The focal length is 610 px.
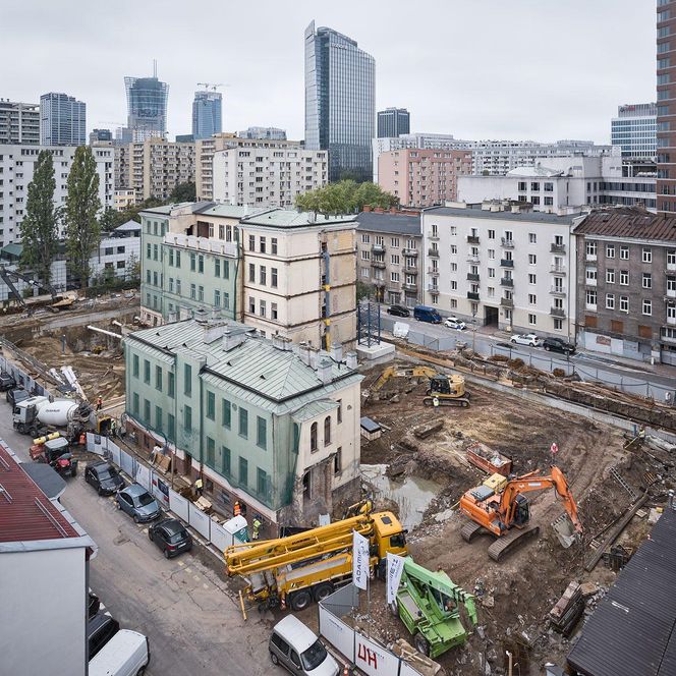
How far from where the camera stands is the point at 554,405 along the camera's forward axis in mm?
48406

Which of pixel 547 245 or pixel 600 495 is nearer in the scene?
pixel 600 495

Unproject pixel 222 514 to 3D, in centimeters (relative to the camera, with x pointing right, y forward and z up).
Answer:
(-624, 3322, -954)

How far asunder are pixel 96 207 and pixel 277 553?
6669cm

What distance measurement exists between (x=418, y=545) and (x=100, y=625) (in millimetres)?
14639

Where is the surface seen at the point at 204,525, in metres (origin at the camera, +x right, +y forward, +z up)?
(-6.64, 30.50, -9.32)

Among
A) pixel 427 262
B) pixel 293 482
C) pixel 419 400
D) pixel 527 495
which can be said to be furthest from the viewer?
pixel 427 262

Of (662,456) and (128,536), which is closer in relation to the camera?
(128,536)

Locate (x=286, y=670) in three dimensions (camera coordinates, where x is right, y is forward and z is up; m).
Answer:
(-1.88, 22.52, -12.17)

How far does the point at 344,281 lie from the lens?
185 feet

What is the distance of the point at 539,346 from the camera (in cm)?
6488

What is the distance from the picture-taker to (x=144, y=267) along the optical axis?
2721 inches

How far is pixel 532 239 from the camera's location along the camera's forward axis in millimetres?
66188

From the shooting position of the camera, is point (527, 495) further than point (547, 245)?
No

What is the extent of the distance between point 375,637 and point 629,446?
82.4ft

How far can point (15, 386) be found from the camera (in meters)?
52.9

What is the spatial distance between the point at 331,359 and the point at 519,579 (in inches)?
562

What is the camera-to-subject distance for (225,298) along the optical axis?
56719mm

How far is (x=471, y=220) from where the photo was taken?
7206 centimetres

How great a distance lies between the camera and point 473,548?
2980 cm

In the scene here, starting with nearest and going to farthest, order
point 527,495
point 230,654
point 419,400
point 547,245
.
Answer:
point 230,654 < point 527,495 < point 419,400 < point 547,245

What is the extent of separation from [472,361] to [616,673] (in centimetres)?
4103

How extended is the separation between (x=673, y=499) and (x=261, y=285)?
1378 inches
